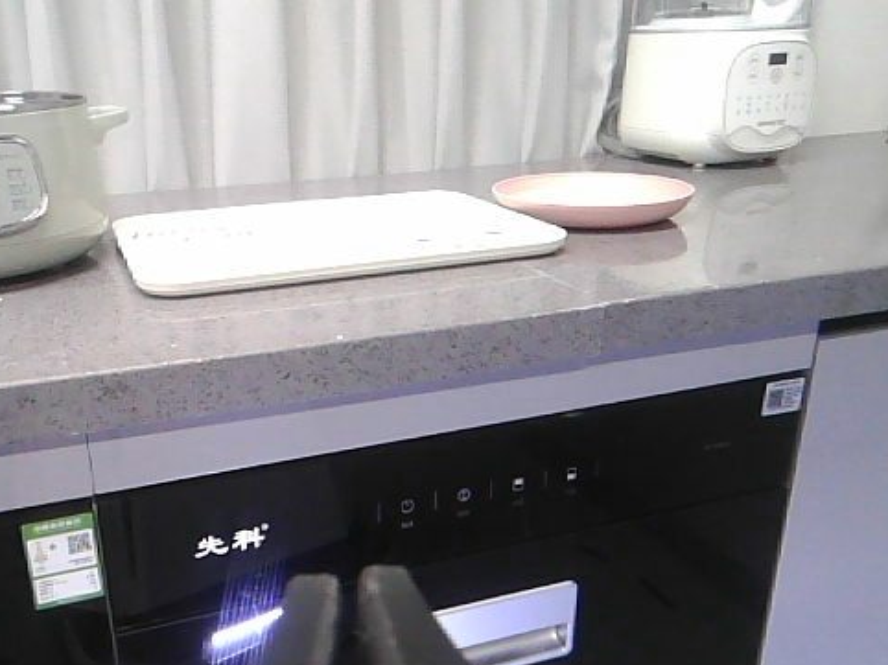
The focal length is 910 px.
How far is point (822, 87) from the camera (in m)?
1.402
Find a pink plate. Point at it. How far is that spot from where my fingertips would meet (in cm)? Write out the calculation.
Where the fingertips would meet: pixel (343, 630), depth ≈ 12.0 cm
Pink plate: pixel (573, 188), depth ≈ 100.0 cm
Ahead = object depth - fingertip depth = 100.0 - 12.0 = 88.0 cm
Right of the fingertips ≈ 25.5 cm
Down from the fingertips ≈ -26.5 cm
Distance = √(ahead² + right² + down²) = √(88.0² + 25.5² + (-26.5)²) = 95.4 cm
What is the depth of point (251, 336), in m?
0.616
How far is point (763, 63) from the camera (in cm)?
111.7
